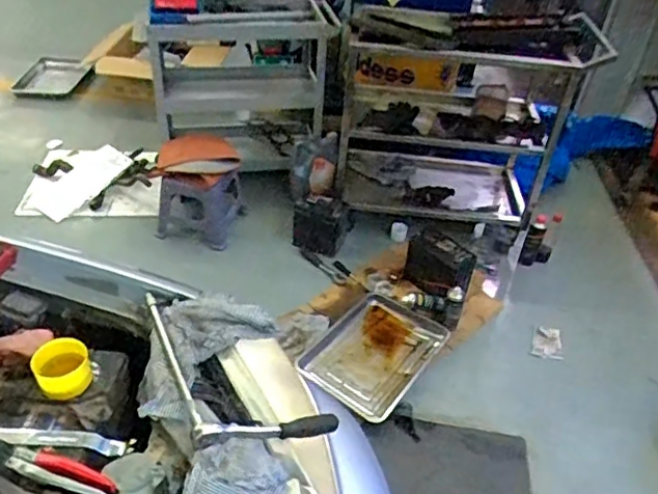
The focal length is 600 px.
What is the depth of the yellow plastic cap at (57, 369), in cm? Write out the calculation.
Edges: (29, 367), (92, 367)
True size parallel to the image plane ≈ 8.6 cm
Size in pixels = 92 − 29 = 63 px
Depth = focal length × true size ÷ size in pixels = 600 × 8.6 ÷ 63 = 81.9 cm
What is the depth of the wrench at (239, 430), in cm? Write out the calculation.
Edges: (144, 294), (339, 423)
True size parallel to the image plane ≈ 34.4 cm
Size in pixels = √((339 − 144)² + (423 − 294)²) = 234 px
Depth = focal length × true size ÷ size in pixels = 600 × 34.4 ÷ 234 = 88.2 cm
